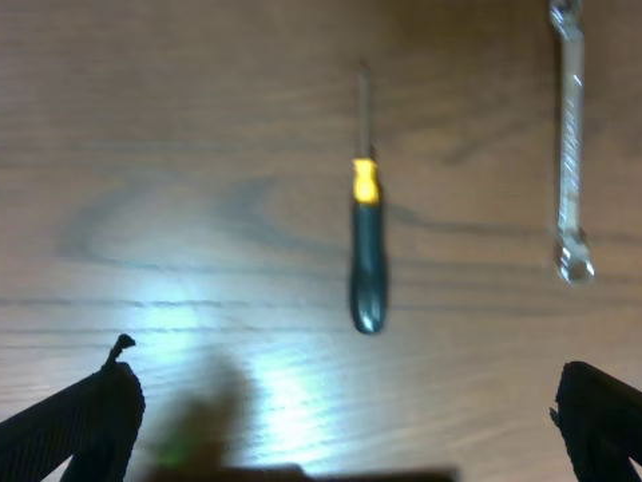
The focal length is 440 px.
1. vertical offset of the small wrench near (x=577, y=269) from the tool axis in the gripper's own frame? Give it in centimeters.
For the arm to point straight at the small wrench near (x=577, y=269), its up/down shift in the gripper's frame is 5.1 centimeters down.
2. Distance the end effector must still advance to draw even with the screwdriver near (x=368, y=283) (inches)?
5.5 inches along the approach axis.
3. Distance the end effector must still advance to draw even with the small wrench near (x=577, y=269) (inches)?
6.1 inches along the approach axis.
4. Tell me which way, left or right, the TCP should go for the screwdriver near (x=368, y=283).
right
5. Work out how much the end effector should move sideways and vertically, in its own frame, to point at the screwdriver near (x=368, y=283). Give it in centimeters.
The in-plane displacement from the gripper axis to the screwdriver near (x=368, y=283) amounts to 1.2 centimeters to the right and 5.3 centimeters down.
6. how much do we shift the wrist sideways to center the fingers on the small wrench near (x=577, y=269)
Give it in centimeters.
For the small wrench near (x=577, y=269): 13.6 centimeters to the right.
